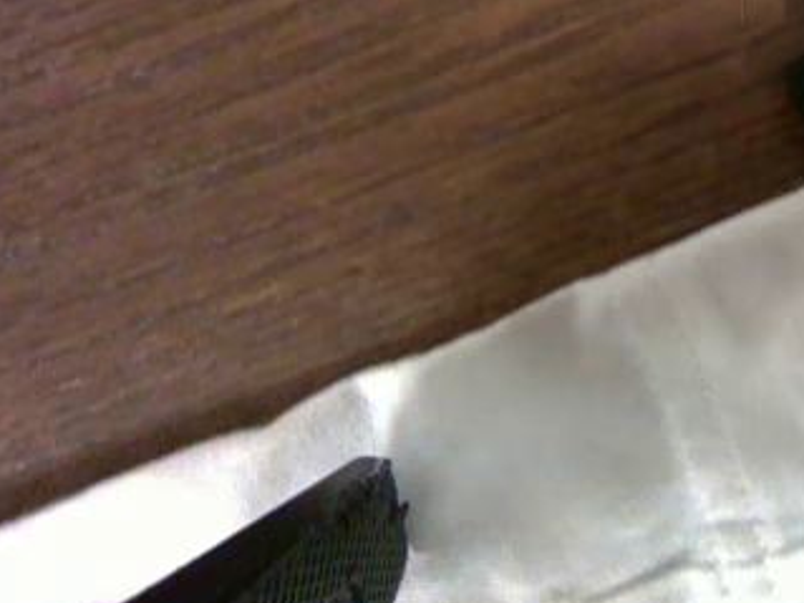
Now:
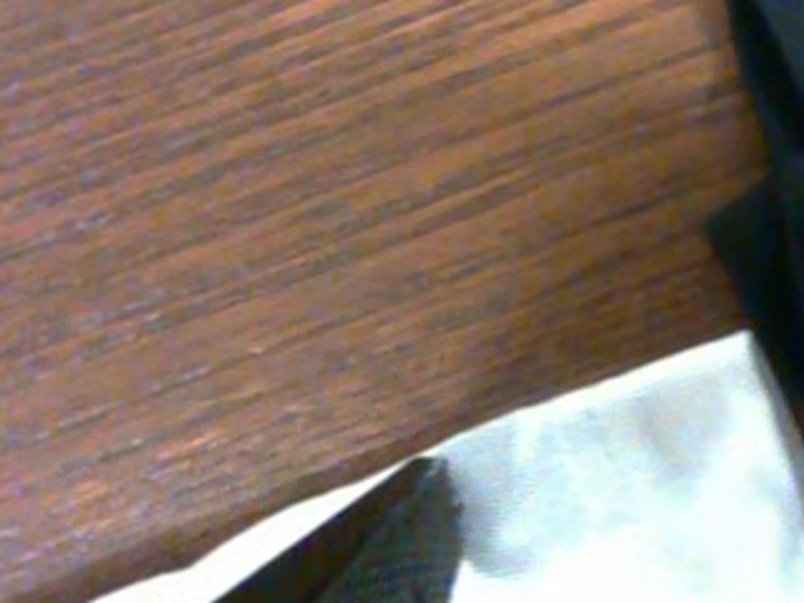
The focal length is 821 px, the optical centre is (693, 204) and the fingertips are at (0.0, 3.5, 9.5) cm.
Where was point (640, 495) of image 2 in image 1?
[710, 363]
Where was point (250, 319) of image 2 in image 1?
[313, 170]
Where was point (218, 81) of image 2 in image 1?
out of view
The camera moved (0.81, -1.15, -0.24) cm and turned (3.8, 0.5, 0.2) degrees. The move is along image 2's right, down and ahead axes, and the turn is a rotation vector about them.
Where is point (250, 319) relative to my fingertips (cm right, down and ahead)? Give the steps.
Same point in image 1: (313, 170)
Lens distortion: small
Without the rotation = (313, 170) rotated by (-3.8, -0.5, -0.2) degrees = (304, 226)
Disparity in y = 226 - 319 = -93 px
Pixels from centre = 226 - 204 = 22 px
Depth = (focal length * move down - pixels from centre * move ahead) / disparity = (821 * (-1.15) - 22 * (-0.24)) / (-93) = (-944.15 - (-5.28)) / (-93) = -938.87 / (-93) = 10.1 cm
Right of the camera = (x - centre x) * depth / focal length = (250 - 693) * 10.1 / 821 = -5.4 cm
Down from the camera = (y - centre y) * depth / focal length = (319 - 204) * 10.1 / 821 = 1.4 cm
From the fingertips = (right, down, depth) - fingertips = (-5.4, 1.4, 10.1) - (0.0, 3.5, 9.5) = (-5.4, -2.1, 0.6) cm
Between the fingers? no
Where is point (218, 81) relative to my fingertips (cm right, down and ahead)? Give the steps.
Same point in image 1: out of view, so can't triangulate
Depth: about 10.0 cm
Right of the camera = (x - centre x) * depth / focal length = (218 - 693) * 10.0 / 821 = -5.8 cm
Down from the camera = (y - centre y) * depth / focal length = (81 - 204) * 10.0 / 821 = -1.5 cm
From the fingertips = (right, down, depth) - fingertips = (-5.8, -1.5, 10.0) - (0.0, 3.5, 9.5) = (-5.8, -5.0, 0.5) cm
Between the fingers? no
